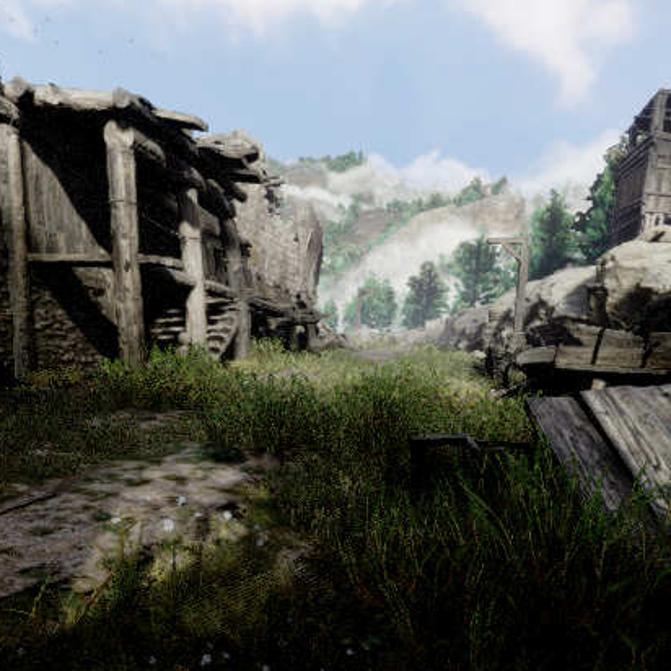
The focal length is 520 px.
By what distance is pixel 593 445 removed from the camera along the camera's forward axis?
3480 mm

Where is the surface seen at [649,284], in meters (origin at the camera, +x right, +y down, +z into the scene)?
(11.36, -1.72, 19.39)

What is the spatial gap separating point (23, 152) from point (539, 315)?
2120 cm

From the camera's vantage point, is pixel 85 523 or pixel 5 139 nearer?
pixel 85 523

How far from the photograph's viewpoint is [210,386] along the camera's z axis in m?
7.45

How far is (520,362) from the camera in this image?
964cm

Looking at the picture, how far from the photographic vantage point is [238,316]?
43.0ft

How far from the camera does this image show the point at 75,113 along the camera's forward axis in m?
9.47

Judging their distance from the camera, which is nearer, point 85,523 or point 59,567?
point 59,567

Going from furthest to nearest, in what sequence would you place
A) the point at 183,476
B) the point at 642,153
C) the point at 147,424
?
the point at 642,153
the point at 147,424
the point at 183,476

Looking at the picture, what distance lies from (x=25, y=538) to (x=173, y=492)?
0.99 meters

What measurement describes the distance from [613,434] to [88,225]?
1101 centimetres

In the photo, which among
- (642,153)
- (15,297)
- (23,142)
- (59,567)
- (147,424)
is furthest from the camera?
(642,153)

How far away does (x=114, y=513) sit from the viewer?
3127 millimetres

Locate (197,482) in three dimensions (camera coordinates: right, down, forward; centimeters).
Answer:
(-103, 112, 378)

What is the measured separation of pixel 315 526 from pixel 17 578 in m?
1.63

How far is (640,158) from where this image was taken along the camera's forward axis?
28.4 m

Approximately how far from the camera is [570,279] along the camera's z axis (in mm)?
25384

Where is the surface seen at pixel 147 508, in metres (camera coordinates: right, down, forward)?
(-1.21, 1.12, 3.22)

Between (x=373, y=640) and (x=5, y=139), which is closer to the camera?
(x=373, y=640)

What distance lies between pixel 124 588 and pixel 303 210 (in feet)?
115

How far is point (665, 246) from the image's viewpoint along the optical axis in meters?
20.6

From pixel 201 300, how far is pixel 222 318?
4.40 ft
